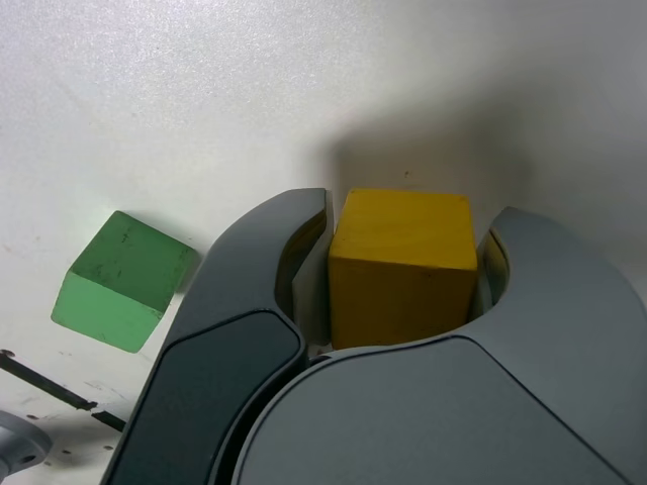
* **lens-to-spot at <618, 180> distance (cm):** 15
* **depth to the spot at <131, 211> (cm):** 18
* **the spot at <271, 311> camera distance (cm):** 8
